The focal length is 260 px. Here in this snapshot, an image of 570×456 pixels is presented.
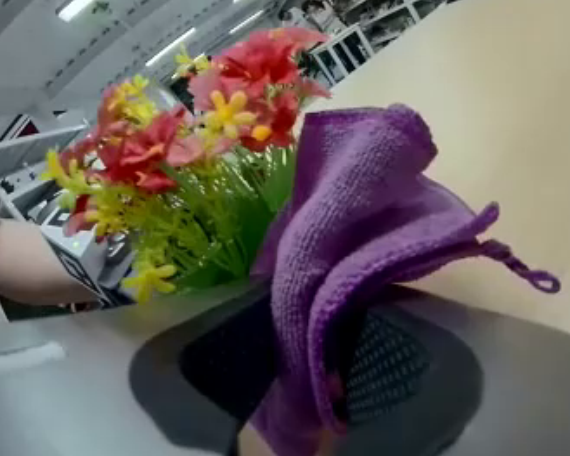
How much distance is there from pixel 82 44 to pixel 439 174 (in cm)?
475.9

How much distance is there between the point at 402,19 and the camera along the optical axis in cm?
329.9

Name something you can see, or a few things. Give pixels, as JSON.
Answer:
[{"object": "purple cloth", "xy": [354, 231]}]

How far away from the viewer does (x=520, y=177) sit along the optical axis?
0.147m

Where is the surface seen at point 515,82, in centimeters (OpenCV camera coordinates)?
(26.1, -14.6, 19.6)

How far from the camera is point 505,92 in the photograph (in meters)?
0.201

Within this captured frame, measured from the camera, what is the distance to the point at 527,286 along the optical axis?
0.112 metres

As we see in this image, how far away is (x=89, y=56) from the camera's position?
9.894 ft

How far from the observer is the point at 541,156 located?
13.9cm

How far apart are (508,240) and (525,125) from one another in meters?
0.124

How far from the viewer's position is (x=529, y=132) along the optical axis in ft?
0.514

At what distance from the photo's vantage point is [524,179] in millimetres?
144

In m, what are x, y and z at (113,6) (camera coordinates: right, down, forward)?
(-2.481, -2.759, 2.392)
